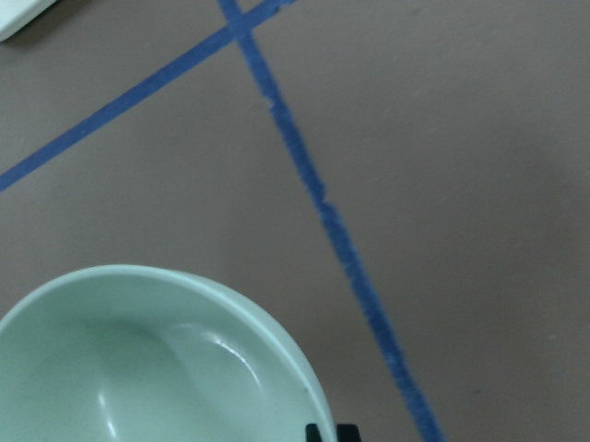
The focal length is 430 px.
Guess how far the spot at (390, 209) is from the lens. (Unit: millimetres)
Roughly 203 millimetres from the viewpoint.
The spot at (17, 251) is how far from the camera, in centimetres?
It's 27.2 centimetres away.
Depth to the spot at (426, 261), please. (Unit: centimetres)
Estimated at 19.8 centimetres.
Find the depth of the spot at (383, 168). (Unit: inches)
About 8.0 inches from the camera.
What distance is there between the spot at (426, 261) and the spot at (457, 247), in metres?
They're about 0.015 metres apart.
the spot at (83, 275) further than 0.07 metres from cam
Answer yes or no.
Yes.
